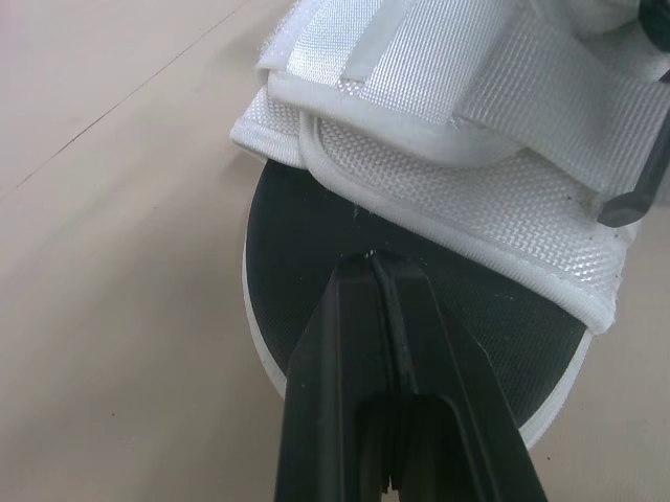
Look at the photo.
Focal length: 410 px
Q1. What is the depth value of the spot at pixel 513,293?
A) 13cm
B) 9cm
A1. B)

Q2. What's the camera's distance to the spot at pixel 623,98?
A) 4cm
B) 9cm
A2. B)

Q3. What's the depth of the spot at pixel 509,199 in this frame?
A) 9cm
B) 17cm
A3. A)

Q4. At what distance from the camera does the spot at pixel 523,272 appear?
A) 9cm
B) 2cm
C) 5cm
A4. A)

